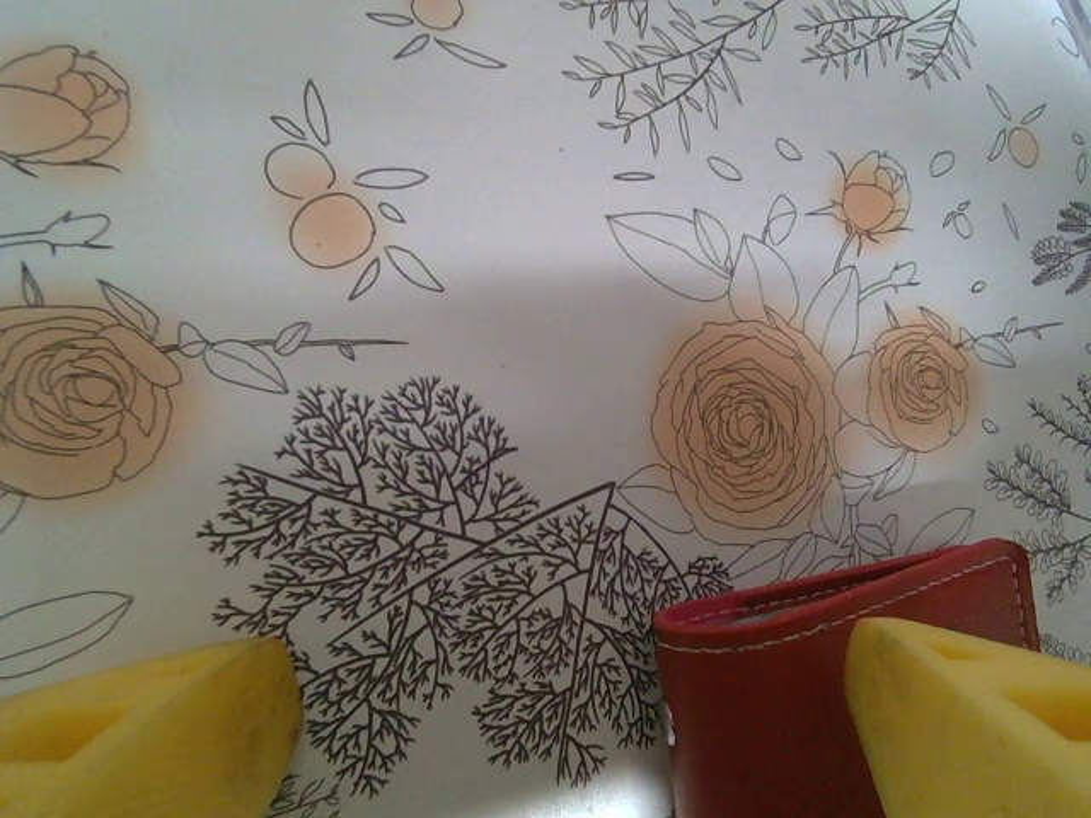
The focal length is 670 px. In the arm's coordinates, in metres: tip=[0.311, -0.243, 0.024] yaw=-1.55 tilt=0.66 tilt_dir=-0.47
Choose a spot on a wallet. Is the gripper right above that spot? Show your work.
Wallet: at (752, 660)
Going straight down, the gripper lands at: (537, 635)
Gap right in the picture ≈ 0.025 m
Gap up in the picture ≈ -0.002 m
Picture right, in the arm's axes = (cos(yaw), sin(yaw)) = (cos(-1.55), sin(-1.55)) = (0.021, -1.000)
Picture up, in the arm's axes = (-sin(yaw), cos(yaw)) = (1.000, 0.021)
Move = gap right × picture right + gap up × picture up = 0.025 × (0.021, -1.000) + (-0.002) × (1.000, 0.021) = (-0.001, -0.025) m
New position = tip + move = (0.311, -0.243) + (-0.001, -0.025) = (0.310, -0.268) m
Distance to move = √((-0.001)² + (-0.025)²) = 0.025 m
Lined up (within 0.02 m)? 0.025 ≥ 0.02, so no
